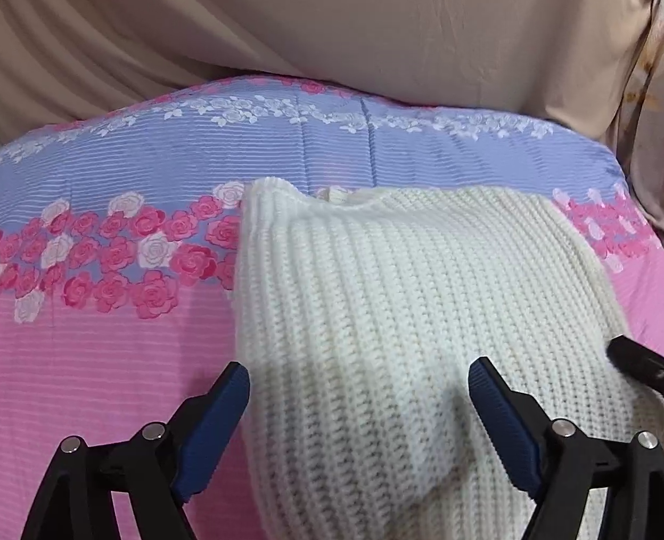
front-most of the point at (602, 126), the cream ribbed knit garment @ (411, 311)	The cream ribbed knit garment @ (411, 311).
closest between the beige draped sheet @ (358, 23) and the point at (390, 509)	The point at (390, 509).
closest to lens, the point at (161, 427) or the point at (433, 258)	The point at (161, 427).
